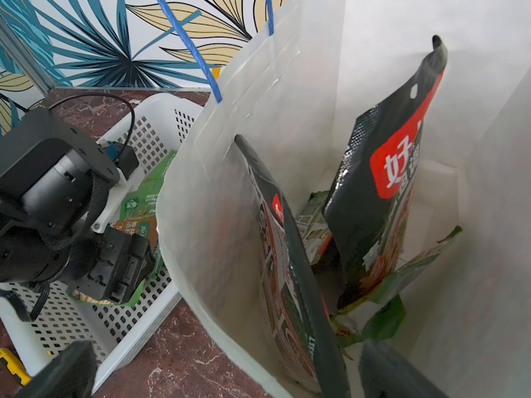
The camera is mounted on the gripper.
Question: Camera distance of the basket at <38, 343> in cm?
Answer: 31.7

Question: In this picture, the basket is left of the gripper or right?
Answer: left

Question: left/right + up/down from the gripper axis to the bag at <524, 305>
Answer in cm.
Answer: right by 15.3, down by 3.0

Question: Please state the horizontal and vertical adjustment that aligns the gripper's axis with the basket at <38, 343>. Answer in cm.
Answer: left by 20.3, down by 19.4

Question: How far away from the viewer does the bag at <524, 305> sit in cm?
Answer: 15.0

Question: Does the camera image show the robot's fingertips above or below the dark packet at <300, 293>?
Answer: below

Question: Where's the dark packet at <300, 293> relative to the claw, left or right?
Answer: right

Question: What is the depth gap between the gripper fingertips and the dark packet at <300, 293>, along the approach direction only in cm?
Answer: 4.6

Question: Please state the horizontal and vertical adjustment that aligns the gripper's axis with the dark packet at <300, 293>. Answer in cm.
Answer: right by 3.6, down by 2.1

